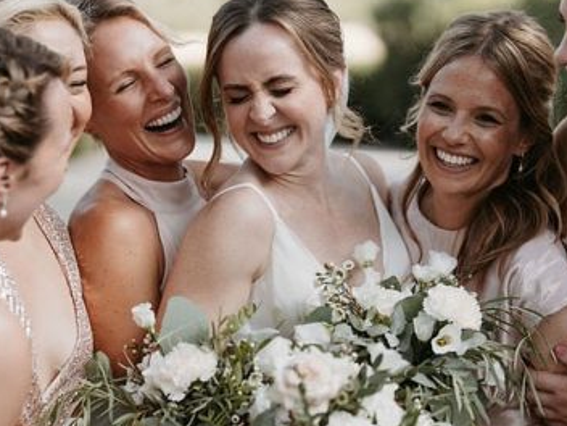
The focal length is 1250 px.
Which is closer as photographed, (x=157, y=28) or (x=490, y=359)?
(x=490, y=359)

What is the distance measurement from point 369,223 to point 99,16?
891 mm

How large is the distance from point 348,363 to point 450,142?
2.82 feet

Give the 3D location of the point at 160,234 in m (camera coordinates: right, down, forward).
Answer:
(-0.32, 0.06, 3.25)

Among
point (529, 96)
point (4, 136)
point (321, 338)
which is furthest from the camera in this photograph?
point (529, 96)

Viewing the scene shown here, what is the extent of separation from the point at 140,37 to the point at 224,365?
1.03m

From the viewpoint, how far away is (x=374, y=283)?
2878 mm

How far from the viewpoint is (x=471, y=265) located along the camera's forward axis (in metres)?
3.18

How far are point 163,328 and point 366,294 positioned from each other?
0.46m

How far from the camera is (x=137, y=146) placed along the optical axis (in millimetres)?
3275

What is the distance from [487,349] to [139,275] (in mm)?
881

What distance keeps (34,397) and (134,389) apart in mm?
220

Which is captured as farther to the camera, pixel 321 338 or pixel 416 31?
pixel 416 31

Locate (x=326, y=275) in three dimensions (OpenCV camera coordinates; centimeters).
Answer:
(10, 14, 288)

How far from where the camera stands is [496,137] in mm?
3194

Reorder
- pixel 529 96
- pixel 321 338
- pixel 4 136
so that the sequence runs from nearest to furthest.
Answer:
pixel 4 136 < pixel 321 338 < pixel 529 96

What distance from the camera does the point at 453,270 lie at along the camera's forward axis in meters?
3.19

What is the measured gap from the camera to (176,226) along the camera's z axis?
3312mm

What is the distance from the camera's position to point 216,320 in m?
2.92

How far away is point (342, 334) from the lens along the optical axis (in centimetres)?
271

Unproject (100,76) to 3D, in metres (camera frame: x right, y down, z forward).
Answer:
(-0.47, -0.35, 3.25)

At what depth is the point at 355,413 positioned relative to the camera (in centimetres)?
252

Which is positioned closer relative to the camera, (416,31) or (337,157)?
(337,157)
